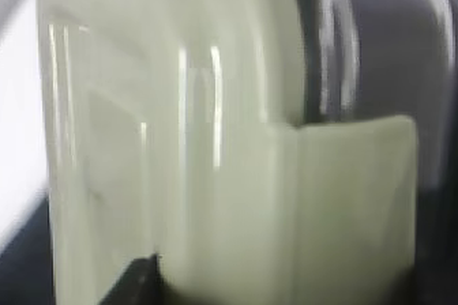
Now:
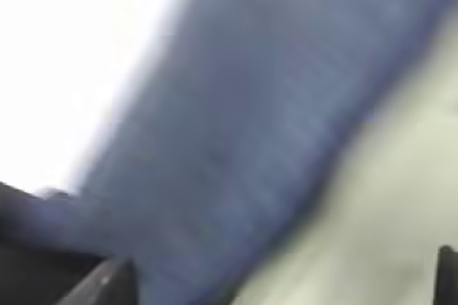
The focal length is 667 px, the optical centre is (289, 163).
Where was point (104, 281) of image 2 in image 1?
on the gripper
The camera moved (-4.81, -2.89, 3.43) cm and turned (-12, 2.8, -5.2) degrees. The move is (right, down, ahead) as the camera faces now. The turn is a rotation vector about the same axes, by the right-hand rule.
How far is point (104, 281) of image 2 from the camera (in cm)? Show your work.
Match in image 1: it moves with the camera, so can't triangulate
Depth ≈ 10.6 cm
